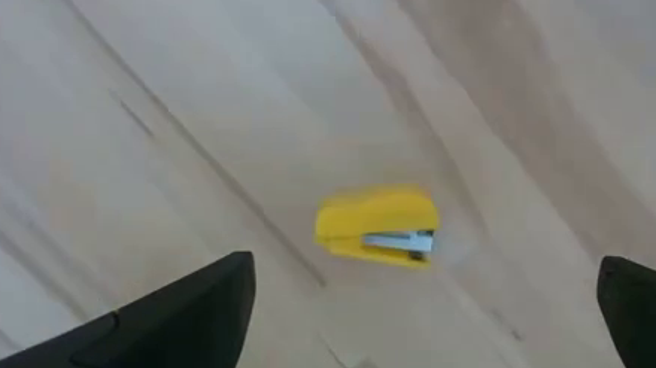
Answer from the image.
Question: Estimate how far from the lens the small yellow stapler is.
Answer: It's roughly 15.0 centimeters from the lens.

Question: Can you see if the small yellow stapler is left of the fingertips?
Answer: Yep.

